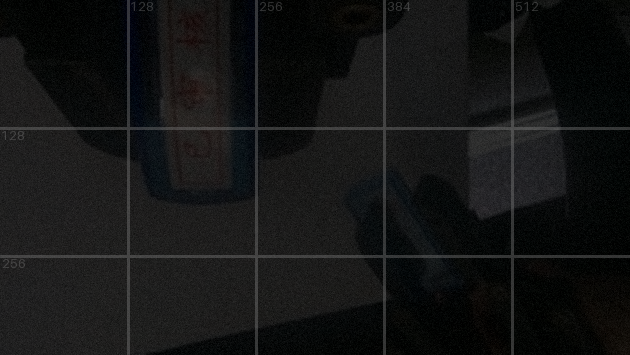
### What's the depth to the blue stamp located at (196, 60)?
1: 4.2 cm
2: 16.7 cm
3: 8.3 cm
3

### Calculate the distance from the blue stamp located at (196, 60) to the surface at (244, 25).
0.9 cm

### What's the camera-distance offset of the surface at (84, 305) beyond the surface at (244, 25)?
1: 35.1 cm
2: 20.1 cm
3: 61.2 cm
1

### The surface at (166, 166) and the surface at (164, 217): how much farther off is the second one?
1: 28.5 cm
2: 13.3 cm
1

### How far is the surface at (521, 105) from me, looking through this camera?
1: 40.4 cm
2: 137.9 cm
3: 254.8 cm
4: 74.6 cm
2

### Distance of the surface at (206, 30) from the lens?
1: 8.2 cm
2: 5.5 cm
1

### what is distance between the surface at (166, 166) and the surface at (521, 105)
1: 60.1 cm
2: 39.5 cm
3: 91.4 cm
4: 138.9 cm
4

